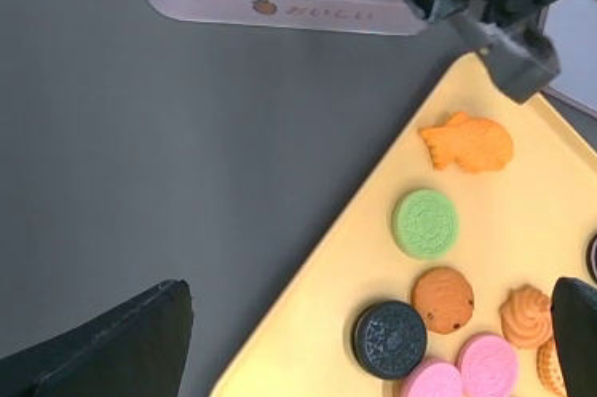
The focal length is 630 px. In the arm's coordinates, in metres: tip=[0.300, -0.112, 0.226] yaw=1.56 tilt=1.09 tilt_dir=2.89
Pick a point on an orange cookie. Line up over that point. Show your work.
Orange cookie: at (525, 318)
Going straight down, the gripper lands at: (214, 309)
Offset right in the image ~ 0.198 m
Offset up in the image ~ -0.003 m
Image right, in the arm's axes = (cos(yaw), sin(yaw)) = (cos(1.56), sin(1.56)) = (0.011, 1.000)
Image up, in the arm's axes = (-sin(yaw), cos(yaw)) = (-1.000, 0.011)
Move = offset right * image right + offset up * image up = 0.198 * (0.011, 1.000) + (-0.003) * (-1.000, 0.011) = (0.005, 0.198) m
Goal = tip + move = (0.300, -0.112) + (0.005, 0.198) = (0.305, 0.086) m
Distance to move = sqrt(0.005**2 + 0.198**2) = 0.198 m
Lined up before the move (within 0.02 m)? 0.198 >= 0.02, so no
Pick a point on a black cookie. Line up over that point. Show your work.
Black cookie: at (391, 337)
Going straight down, the gripper lands at: (214, 309)
Offset right in the image ~ 0.100 m
Offset up in the image ~ -0.015 m
Image right, in the arm's axes = (cos(yaw), sin(yaw)) = (cos(1.56), sin(1.56)) = (0.011, 1.000)
Image up, in the arm's axes = (-sin(yaw), cos(yaw)) = (-1.000, 0.011)
Move = offset right * image right + offset up * image up = 0.100 * (0.011, 1.000) + (-0.015) * (-1.000, 0.011) = (0.016, 0.100) m
Goal = tip + move = (0.300, -0.112) + (0.016, 0.100) = (0.316, -0.012) m
Distance to move = sqrt(0.016**2 + 0.100**2) = 0.101 m
Lined up before the move (within 0.02 m)? 0.101 >= 0.02, so no
